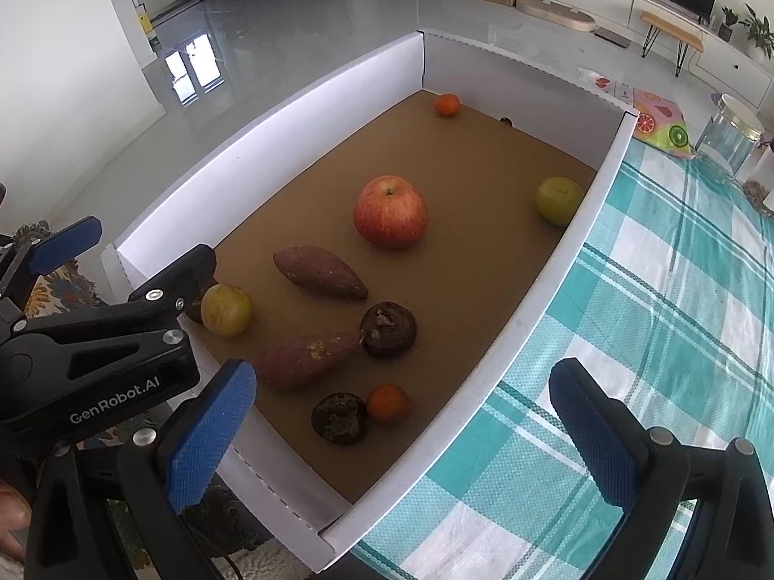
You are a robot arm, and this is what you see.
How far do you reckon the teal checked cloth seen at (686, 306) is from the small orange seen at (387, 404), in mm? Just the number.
330
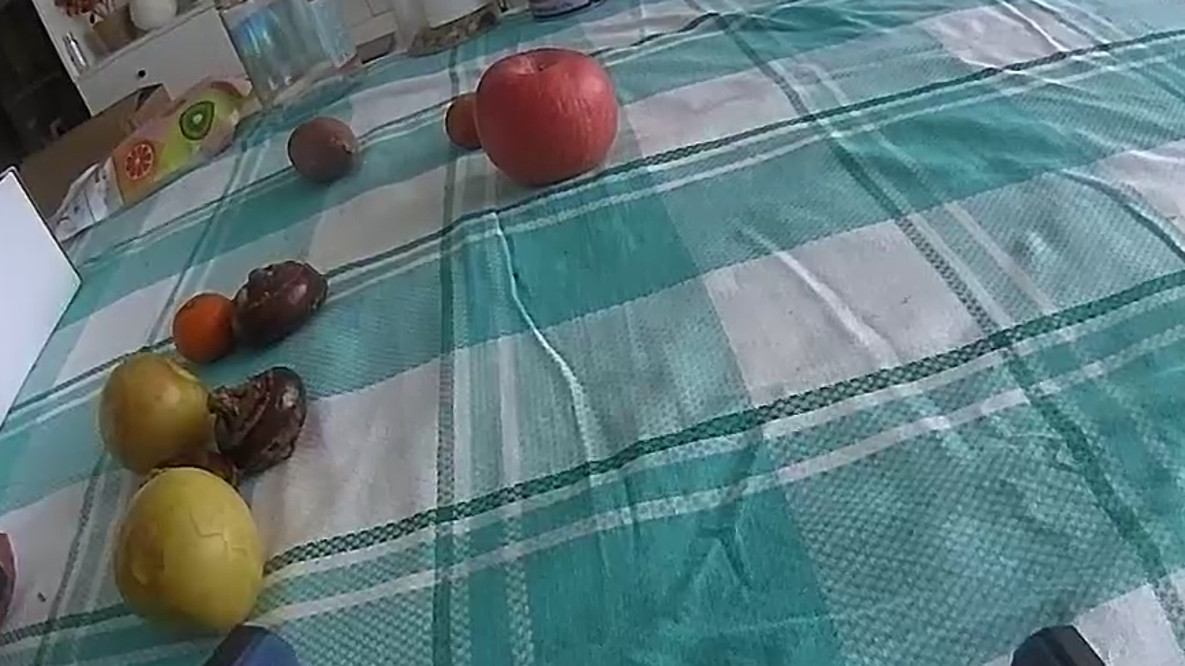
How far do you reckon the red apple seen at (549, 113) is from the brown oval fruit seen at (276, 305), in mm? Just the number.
146
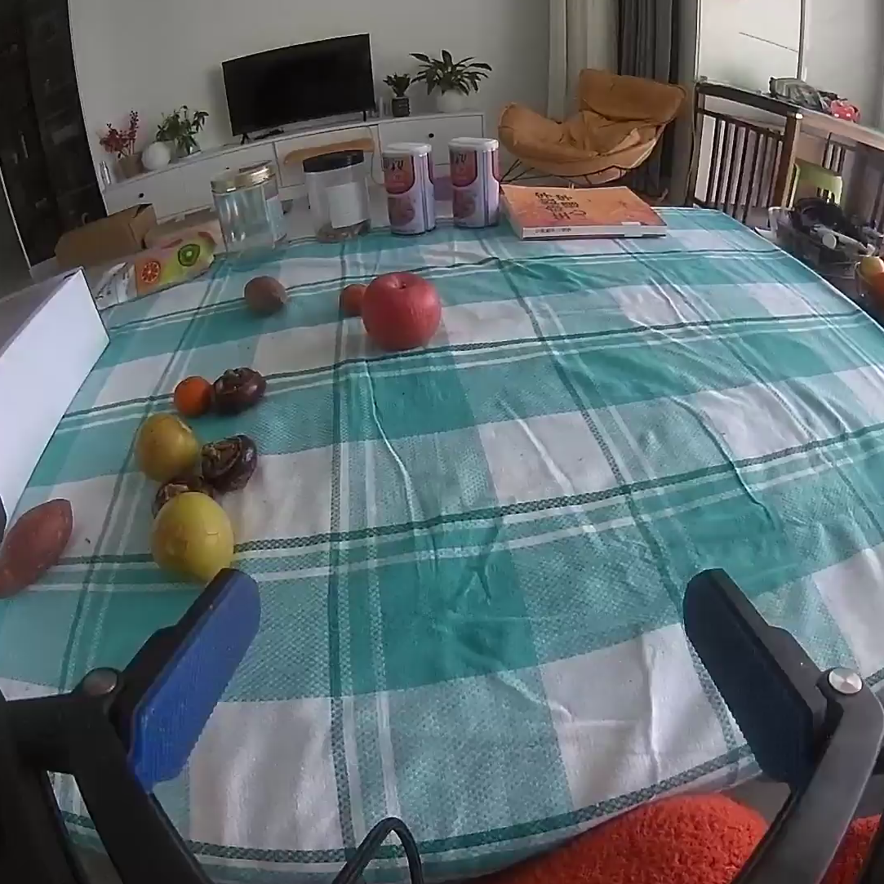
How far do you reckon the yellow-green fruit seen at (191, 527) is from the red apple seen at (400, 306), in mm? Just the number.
236
